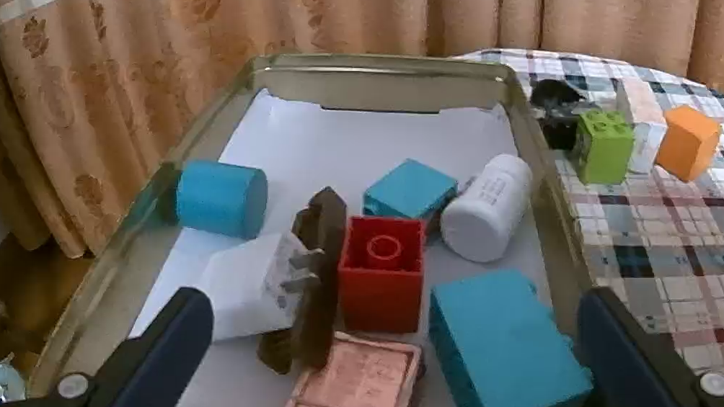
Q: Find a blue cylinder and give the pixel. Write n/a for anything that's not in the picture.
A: (223, 199)
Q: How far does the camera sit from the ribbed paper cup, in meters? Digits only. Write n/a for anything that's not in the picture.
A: n/a
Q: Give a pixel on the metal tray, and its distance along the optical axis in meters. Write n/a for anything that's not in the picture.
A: (558, 178), 0.200 m
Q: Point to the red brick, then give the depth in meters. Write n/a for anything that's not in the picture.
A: (381, 275), 0.156 m
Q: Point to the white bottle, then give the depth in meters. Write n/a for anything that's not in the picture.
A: (489, 207), 0.198 m
